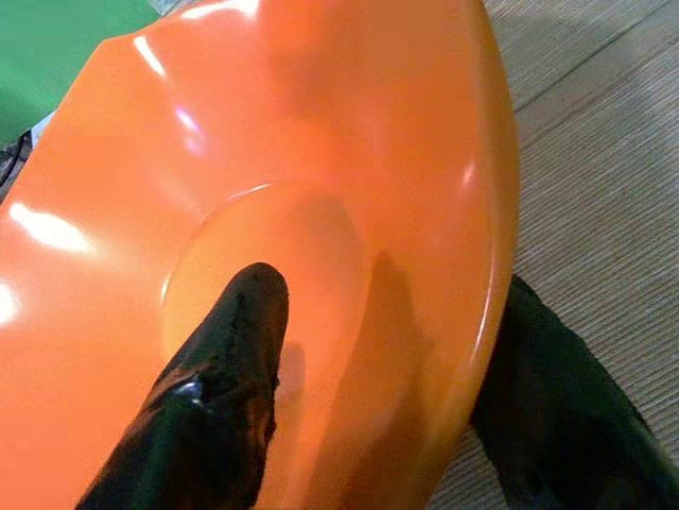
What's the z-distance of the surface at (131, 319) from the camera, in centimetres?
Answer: Close to 17 centimetres.
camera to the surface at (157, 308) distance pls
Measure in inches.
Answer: Depth: 7 inches.
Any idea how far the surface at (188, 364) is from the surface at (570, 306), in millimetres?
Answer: approx 90 millimetres
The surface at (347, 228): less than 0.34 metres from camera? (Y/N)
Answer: Y
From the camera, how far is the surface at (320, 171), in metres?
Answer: The depth is 0.15 metres.
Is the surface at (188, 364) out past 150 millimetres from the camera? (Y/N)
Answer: N
